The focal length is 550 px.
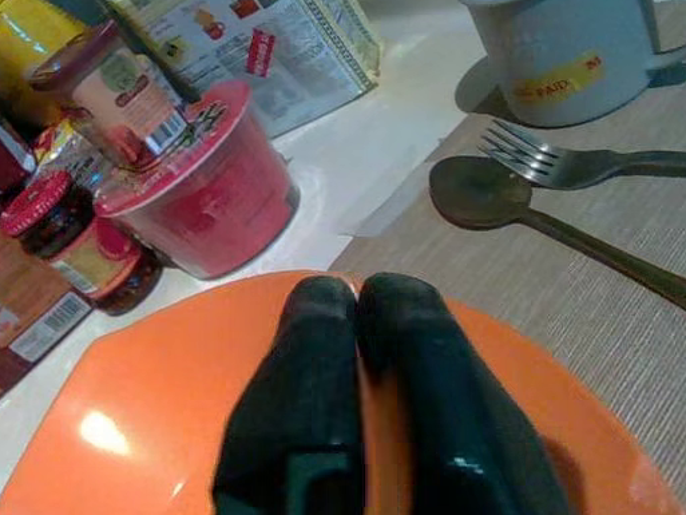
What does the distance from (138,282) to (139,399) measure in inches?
6.73

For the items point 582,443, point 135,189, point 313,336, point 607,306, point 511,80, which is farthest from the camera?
point 135,189

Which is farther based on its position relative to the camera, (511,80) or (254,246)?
(254,246)

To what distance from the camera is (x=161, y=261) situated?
410 mm

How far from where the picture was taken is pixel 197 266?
14.12 inches

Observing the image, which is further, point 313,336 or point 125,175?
point 125,175

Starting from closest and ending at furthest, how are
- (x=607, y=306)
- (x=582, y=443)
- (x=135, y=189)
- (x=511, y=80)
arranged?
(x=582, y=443) < (x=607, y=306) < (x=511, y=80) < (x=135, y=189)

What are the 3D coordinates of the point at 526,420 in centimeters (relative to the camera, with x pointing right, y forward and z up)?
(2.2, 6.7, -2.0)

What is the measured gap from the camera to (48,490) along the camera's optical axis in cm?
22.2

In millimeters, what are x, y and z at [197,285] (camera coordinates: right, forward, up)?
(-101, 376, -19)

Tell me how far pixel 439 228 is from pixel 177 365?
14.3 cm

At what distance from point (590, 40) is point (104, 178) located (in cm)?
30.6

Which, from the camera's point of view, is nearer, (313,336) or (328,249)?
(313,336)

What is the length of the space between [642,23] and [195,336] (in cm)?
24.0

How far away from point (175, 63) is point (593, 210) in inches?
12.56

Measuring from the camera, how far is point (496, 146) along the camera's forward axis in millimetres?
280

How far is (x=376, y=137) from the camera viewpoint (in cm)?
37.7

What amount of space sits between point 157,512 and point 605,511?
172mm

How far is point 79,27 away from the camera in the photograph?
40.0cm

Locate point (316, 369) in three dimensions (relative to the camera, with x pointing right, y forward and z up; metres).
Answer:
(-0.003, 0.068, -0.014)

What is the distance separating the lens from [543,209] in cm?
25.3

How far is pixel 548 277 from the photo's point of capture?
8.89 inches

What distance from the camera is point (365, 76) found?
0.42m
